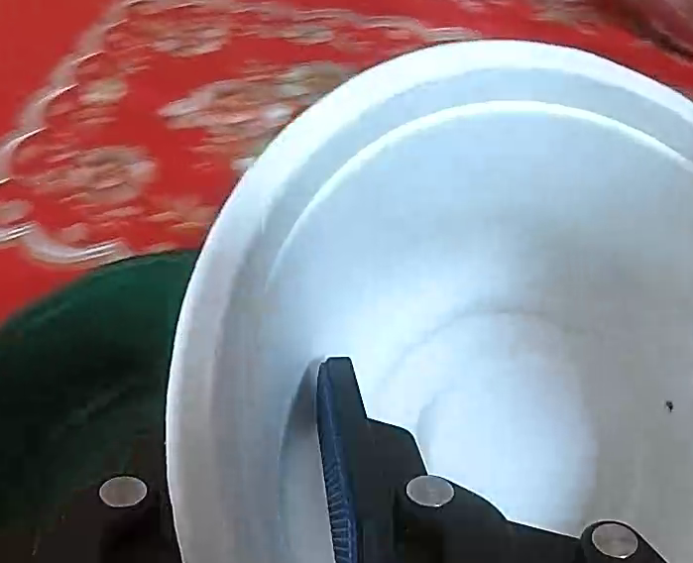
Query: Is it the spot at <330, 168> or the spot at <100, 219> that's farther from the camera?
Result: the spot at <100, 219>
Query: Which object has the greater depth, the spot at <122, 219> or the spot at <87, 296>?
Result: the spot at <122, 219>
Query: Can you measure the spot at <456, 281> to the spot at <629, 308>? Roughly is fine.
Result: 47 millimeters
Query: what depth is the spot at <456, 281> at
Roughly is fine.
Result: 142 millimeters
